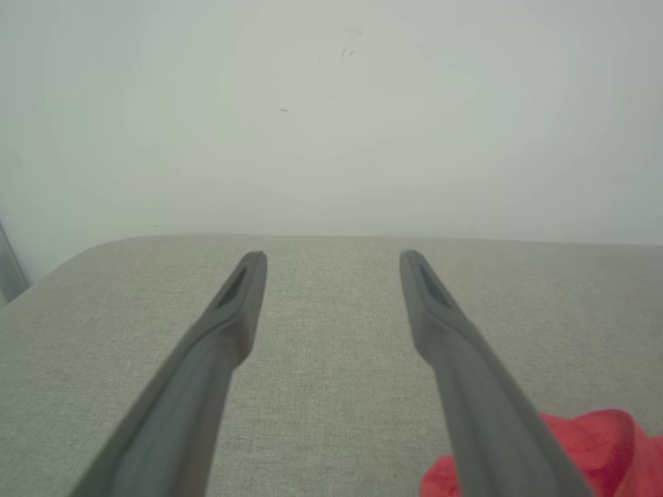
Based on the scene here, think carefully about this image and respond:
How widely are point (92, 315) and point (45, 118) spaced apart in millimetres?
488

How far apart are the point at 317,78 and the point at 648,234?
29.34 inches

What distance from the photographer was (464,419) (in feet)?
0.208

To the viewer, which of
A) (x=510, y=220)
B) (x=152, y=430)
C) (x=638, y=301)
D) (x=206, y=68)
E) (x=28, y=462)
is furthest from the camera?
(x=510, y=220)

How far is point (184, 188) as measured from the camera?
0.660m

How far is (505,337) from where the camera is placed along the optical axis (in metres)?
0.307

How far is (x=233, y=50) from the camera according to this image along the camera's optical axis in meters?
0.537

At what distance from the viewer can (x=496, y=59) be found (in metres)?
0.526

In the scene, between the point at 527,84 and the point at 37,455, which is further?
the point at 527,84

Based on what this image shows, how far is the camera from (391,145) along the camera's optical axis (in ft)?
1.969

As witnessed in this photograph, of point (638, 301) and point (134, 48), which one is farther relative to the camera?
point (134, 48)

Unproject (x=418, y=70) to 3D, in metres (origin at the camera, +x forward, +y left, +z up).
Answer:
(0.540, -0.143, 0.293)

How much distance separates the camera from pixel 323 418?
0.243 metres

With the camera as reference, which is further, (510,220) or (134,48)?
(510,220)

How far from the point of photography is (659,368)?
0.273 metres

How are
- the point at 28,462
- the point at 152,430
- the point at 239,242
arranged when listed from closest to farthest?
the point at 152,430 < the point at 28,462 < the point at 239,242

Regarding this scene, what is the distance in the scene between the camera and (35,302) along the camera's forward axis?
1.235ft

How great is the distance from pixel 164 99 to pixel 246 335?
629mm

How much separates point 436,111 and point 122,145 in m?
0.568

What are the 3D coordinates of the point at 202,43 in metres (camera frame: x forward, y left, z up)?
(0.534, 0.208, 0.329)

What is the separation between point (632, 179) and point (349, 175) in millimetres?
549

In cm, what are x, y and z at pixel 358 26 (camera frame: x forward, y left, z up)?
(51.2, -4.2, 34.7)

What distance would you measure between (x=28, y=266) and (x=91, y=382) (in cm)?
71.4
